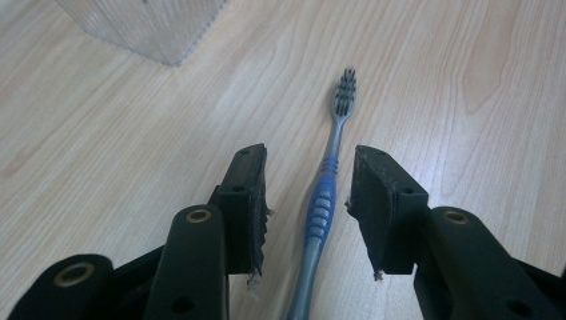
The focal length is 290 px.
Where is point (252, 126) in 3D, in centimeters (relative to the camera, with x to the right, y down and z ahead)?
(-1.8, -2.1, 17.3)

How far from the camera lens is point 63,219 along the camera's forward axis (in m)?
0.153

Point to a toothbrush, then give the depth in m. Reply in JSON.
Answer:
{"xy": [326, 200], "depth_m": 0.147}

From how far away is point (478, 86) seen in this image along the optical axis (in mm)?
185

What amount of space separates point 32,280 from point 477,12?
12.51 inches

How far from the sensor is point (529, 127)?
0.175 m

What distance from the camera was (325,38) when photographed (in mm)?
197

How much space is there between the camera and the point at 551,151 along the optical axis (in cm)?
16.9

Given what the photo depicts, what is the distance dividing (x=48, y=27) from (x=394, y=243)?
254 millimetres

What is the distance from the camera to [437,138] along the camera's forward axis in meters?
0.172

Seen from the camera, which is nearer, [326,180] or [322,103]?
[326,180]

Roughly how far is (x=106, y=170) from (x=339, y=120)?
0.136 m

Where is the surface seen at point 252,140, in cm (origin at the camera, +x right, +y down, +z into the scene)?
(-1.8, -1.2, 17.0)

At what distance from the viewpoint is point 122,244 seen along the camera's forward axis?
14.9 centimetres

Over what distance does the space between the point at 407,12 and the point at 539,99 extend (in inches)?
4.02

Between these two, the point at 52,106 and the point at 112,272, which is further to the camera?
the point at 52,106

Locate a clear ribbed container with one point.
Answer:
[143,23]

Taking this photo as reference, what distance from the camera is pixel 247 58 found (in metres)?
0.191

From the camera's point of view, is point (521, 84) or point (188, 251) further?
point (521, 84)
